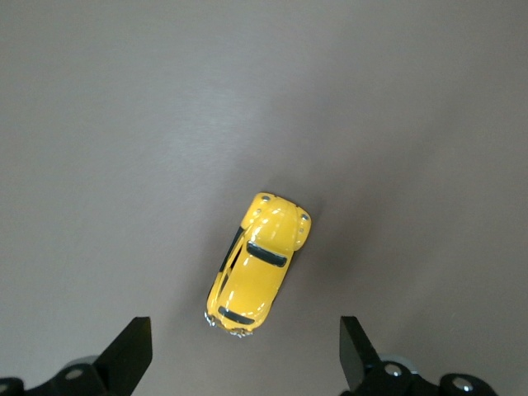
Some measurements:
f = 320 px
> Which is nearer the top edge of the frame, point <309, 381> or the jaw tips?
the jaw tips
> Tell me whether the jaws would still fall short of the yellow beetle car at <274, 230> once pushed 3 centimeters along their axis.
yes
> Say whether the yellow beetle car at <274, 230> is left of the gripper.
no
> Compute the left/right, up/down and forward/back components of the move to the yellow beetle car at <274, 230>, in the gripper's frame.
right 1.5 centimeters, up 3.8 centimeters and forward 5.7 centimeters
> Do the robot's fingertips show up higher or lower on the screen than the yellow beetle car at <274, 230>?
lower
